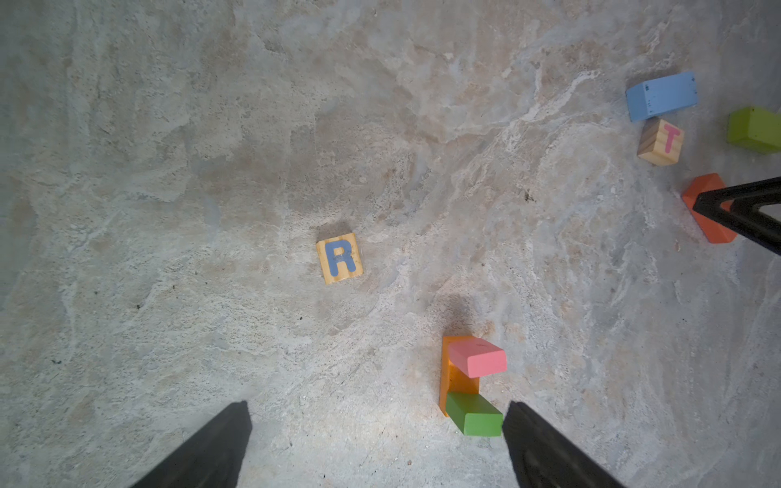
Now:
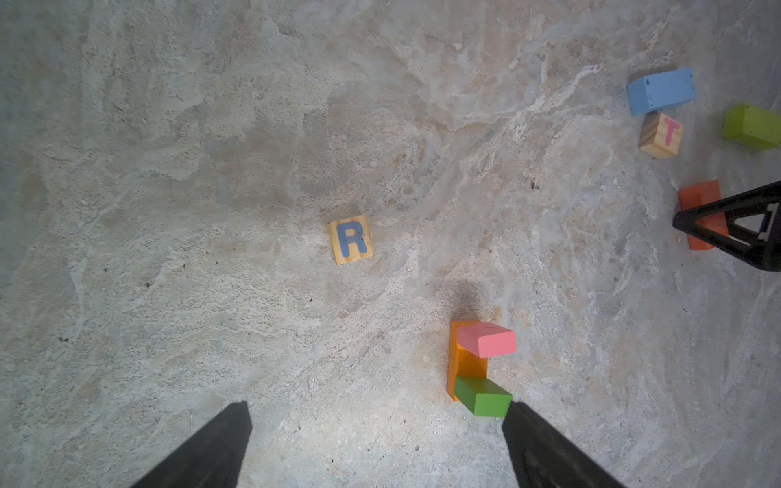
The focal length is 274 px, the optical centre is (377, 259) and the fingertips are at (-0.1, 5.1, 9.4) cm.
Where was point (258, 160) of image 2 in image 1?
[245, 179]
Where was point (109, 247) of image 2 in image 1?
[99, 270]
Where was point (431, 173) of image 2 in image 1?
[422, 187]
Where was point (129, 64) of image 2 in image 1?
[115, 86]
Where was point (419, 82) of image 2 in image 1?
[409, 95]
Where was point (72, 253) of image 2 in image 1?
[62, 277]
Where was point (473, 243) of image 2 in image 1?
[465, 257]
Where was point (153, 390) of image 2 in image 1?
[146, 409]
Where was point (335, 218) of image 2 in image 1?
[324, 236]
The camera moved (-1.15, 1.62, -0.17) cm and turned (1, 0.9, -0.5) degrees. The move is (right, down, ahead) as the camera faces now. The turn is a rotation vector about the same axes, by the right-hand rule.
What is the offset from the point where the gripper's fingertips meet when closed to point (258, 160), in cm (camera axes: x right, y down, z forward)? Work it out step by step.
Same point in image 1: (245, 179)
Lens distortion: small
Without the rotation = (245, 179) rotated by (-1, -0.9, 0.5) degrees = (241, 182)
Shift in y = 182 − 160 = 22 px
Pixels from centre = 182 − 259 = -77 px
Depth = (focal length × move down − pixels from centre × move ahead) / shift = (274 × 1.62 − (-77) × (-0.17)) / 22 = (443.88 − 13.09) / 22 = 430.79 / 22 = 19.6 cm
Right of the camera ≈ -8.5 cm
Down from the camera ≈ -6.7 cm
Offset = (right, down, depth) − fingertips = (-8.5, -6.7, 19.6) − (-0.1, 5.1, 9.4) = (-8.4, -11.8, 10.2) cm
Between the fingers? no
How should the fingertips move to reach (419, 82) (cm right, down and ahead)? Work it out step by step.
Same point in image 1: (409, 95)
Lens distortion: small, but non-square pixels can throw off triangulation
Depth by eye ≈ 22.8 cm
Right of the camera ≈ 3.5 cm
Down from the camera ≈ -13.8 cm
Offset = (right, down, depth) − fingertips = (3.5, -13.8, 22.8) − (-0.1, 5.1, 9.4) = (3.6, -18.9, 13.4) cm
Between the fingers? no
